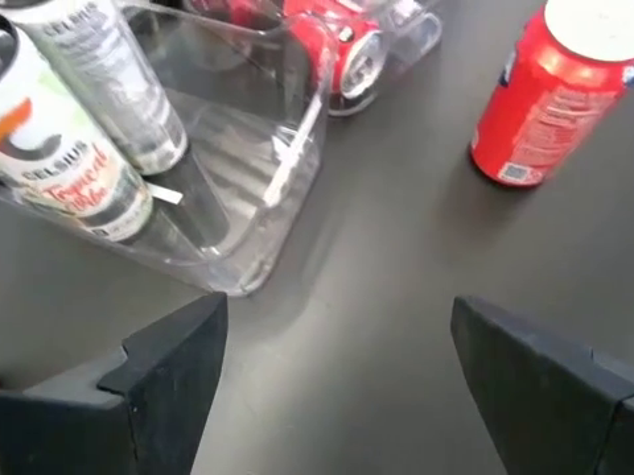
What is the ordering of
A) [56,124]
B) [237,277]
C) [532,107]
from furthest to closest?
[237,277] → [532,107] → [56,124]

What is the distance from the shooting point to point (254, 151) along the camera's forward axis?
0.35 metres

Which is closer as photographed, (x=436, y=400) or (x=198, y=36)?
(x=436, y=400)

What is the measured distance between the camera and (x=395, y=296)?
0.987 ft

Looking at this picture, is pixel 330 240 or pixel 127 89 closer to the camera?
pixel 127 89

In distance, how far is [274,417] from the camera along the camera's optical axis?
27.3 centimetres

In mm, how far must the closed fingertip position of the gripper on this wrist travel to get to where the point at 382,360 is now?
189

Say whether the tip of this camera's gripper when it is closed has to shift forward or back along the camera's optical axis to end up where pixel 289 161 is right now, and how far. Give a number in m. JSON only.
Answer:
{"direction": "forward", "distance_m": 0.116}

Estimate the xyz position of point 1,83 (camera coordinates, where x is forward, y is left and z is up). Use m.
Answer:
(0.180, 0.138, 0.067)

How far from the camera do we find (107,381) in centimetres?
6.1

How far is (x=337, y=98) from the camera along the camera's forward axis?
342mm

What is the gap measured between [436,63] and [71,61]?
288mm

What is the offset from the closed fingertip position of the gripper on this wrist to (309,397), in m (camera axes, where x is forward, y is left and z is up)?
(0.167, 0.011, -0.084)

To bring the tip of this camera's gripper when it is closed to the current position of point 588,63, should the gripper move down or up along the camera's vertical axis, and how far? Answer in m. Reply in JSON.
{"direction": "up", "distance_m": 0.108}

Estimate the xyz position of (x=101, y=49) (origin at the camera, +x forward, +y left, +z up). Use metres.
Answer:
(0.228, 0.118, 0.103)

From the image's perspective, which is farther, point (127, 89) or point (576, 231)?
point (576, 231)

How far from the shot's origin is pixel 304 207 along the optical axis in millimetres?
329

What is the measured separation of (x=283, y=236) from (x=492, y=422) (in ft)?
0.79

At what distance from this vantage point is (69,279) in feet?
1.03

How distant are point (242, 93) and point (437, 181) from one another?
181 millimetres

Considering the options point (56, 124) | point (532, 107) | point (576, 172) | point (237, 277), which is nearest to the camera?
point (56, 124)

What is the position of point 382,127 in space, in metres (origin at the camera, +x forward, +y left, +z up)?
(0.355, -0.053, 0.091)

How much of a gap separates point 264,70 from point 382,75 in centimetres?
9.8

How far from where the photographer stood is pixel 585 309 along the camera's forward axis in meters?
0.29

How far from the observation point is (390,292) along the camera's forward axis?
302 mm

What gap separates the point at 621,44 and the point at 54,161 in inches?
11.72

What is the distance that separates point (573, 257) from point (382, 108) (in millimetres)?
185
